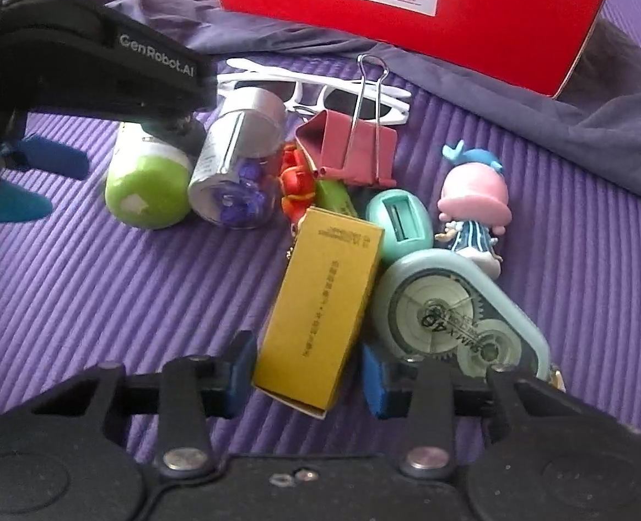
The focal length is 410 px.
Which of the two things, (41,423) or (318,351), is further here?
(318,351)

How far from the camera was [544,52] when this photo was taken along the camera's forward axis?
0.208m

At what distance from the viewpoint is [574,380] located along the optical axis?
16.2 centimetres

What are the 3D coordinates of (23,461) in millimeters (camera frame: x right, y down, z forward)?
(-47, 33, 47)

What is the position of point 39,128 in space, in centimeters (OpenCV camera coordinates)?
(-21.9, -10.1, 25.3)

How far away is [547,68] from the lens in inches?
8.63

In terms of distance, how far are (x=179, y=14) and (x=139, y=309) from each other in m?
0.246

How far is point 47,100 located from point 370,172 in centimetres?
14.7

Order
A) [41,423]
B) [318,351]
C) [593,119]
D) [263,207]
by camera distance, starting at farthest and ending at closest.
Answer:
[593,119]
[263,207]
[318,351]
[41,423]

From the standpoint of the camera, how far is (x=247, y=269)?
0.193m

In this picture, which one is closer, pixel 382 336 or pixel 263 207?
pixel 382 336

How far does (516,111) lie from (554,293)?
113mm

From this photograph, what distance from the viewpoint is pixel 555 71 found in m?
0.218

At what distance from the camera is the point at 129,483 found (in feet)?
0.159

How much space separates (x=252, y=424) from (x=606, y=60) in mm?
361

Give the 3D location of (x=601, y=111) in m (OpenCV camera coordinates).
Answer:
(0.186, -0.095, 0.210)

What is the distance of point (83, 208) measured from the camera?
0.215 m

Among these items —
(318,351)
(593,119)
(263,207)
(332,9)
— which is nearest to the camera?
(318,351)

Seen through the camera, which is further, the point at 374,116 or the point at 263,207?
the point at 374,116

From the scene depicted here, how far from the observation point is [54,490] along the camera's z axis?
43mm

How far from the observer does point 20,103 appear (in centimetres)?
9.3

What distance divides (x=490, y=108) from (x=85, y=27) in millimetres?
222

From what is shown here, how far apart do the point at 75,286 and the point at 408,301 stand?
16.8 centimetres
